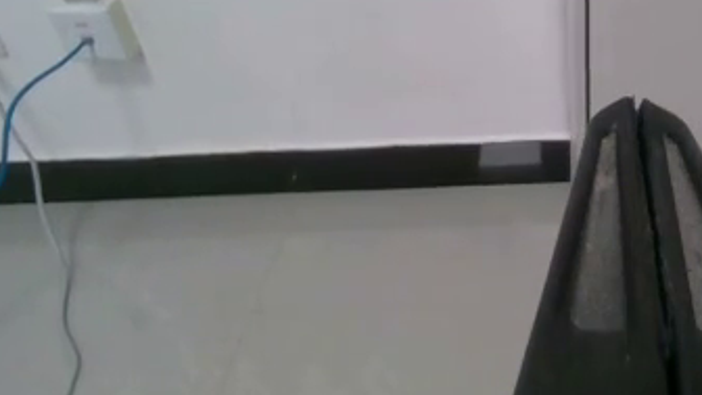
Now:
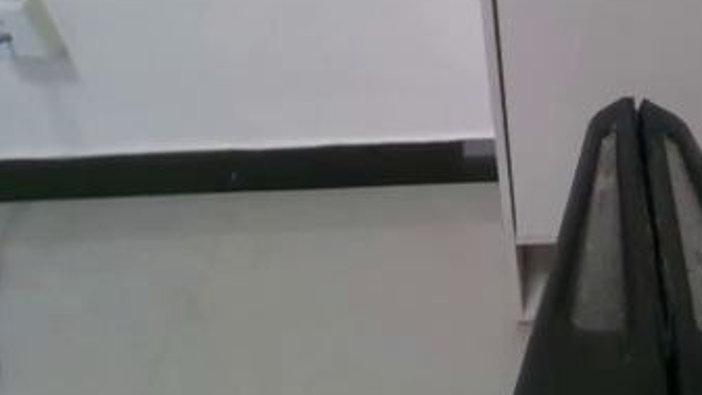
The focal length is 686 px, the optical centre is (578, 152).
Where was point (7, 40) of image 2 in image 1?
[89, 43]
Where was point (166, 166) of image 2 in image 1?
[232, 166]
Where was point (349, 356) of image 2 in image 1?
[420, 350]
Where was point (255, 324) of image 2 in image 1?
[326, 320]
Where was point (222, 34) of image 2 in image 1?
[293, 37]
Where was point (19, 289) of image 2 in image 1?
[95, 285]
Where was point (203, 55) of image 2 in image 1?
[274, 57]
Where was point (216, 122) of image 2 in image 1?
[282, 123]
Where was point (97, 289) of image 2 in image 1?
[169, 285]
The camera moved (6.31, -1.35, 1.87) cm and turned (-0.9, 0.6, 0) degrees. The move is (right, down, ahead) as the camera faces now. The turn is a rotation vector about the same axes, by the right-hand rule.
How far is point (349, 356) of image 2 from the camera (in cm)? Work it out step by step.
Match in image 1: (420, 350)
Lens distortion: small
Without the rotation = (420, 350) rotated by (0.9, -0.6, 0) degrees = (413, 339)
Shift in x = 413 - 349 = 64 px
Pixels from centre = 413 - 578 = -165 px
Depth = (focal length × move right - pixels from centre × move ahead) / shift = (686 × 6.31 - (-165) × 1.87) / 64 = (4328.66 - (-308.55)) / 64 = 4637.21 / 64 = 72.5 cm
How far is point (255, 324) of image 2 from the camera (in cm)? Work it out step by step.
Match in image 1: (326, 320)
Lens distortion: small
Without the rotation = (326, 320) rotated by (0.9, -0.6, 0) degrees = (319, 309)
Shift in x = 319 - 255 = 64 px
Pixels from centre = 319 - 578 = -259 px
Depth = (focal length × move right - pixels from centre × move ahead) / shift = (686 × 6.31 - (-259) × 1.87) / 64 = (4328.66 - (-484.33)) / 64 = 4812.99 / 64 = 75.2 cm
